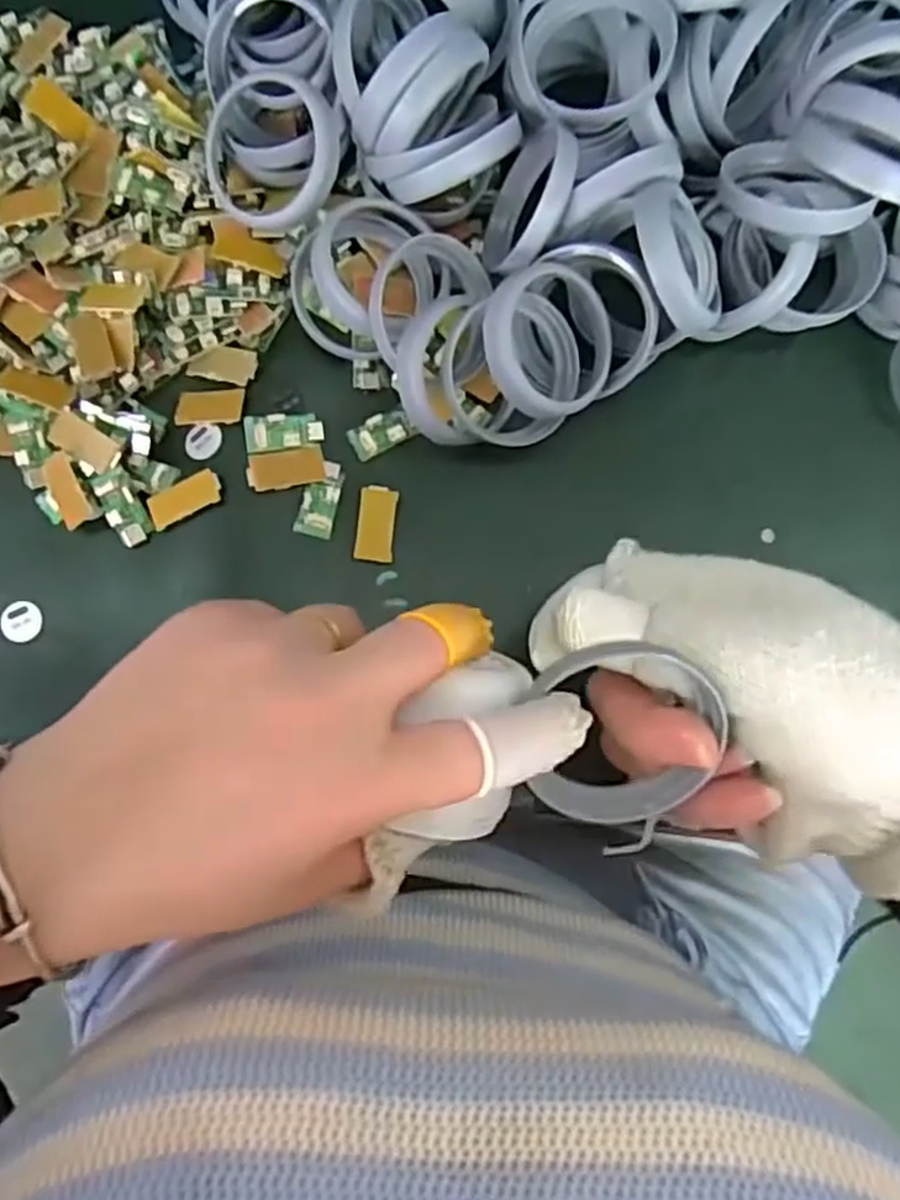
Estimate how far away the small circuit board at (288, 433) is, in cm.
34.1
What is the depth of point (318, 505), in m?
0.339
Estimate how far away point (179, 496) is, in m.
0.335
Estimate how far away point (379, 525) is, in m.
0.336
